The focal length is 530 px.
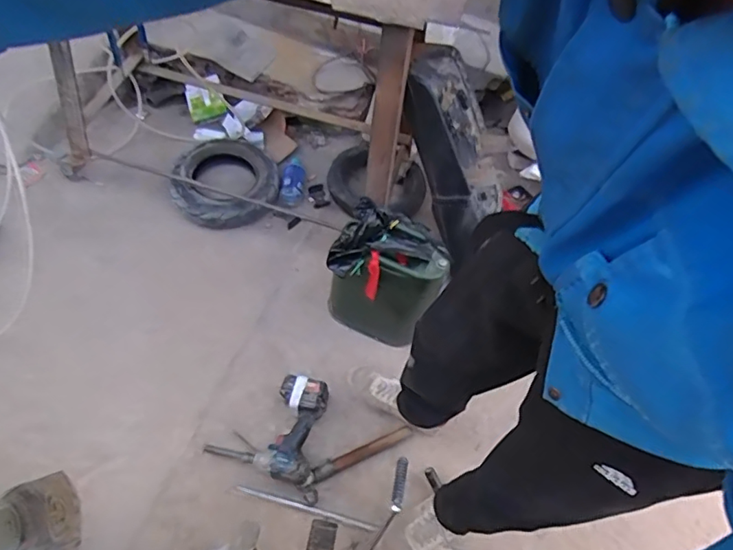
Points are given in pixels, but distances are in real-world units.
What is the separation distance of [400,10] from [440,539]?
3.956ft

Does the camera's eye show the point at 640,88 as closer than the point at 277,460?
Yes

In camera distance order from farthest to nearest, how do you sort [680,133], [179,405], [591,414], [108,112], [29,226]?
[108,112] > [29,226] > [179,405] > [591,414] > [680,133]

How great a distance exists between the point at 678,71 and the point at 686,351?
11.8cm

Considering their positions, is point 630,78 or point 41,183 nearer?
point 630,78

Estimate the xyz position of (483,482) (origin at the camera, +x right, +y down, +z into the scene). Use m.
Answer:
(0.191, 0.340, 0.875)

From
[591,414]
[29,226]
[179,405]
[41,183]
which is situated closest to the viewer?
[591,414]

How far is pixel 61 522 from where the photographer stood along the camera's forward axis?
101.0 centimetres

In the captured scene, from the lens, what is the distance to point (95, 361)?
1.411 metres

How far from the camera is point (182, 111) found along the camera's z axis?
2183 millimetres

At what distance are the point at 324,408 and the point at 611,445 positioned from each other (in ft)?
2.928

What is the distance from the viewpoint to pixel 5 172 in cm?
191.5

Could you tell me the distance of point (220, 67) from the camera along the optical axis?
2105mm

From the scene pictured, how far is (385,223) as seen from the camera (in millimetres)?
1284

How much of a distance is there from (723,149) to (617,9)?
0.070m

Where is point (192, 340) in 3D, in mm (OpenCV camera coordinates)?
(-496, 186, 1487)

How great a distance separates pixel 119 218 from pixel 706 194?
1.827m

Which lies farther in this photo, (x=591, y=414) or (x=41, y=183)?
(x=41, y=183)

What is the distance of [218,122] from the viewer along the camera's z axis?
2.082 m

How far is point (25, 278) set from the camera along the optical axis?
1.619m

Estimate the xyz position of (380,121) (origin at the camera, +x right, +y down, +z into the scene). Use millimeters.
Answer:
(33, -386, 1318)

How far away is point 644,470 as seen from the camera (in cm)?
57.1

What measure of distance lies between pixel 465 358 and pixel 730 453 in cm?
69.9
